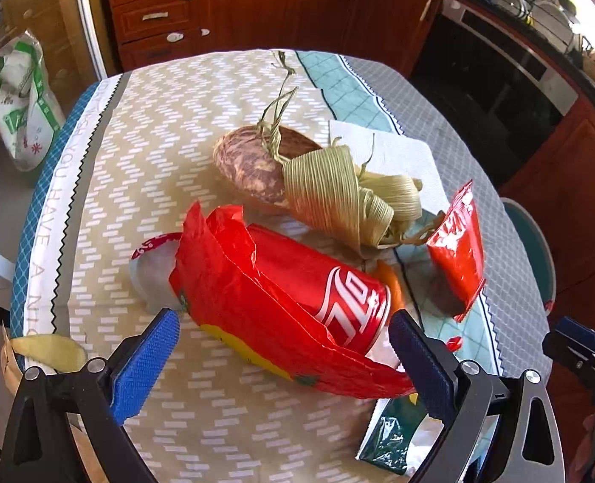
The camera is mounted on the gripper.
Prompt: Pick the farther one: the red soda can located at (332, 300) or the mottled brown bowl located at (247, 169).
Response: The mottled brown bowl.

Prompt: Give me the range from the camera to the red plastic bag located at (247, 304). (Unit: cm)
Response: 11.0 cm.

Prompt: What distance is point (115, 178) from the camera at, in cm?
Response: 20.4 cm.

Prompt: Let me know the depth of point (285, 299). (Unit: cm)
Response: 11.4 cm.

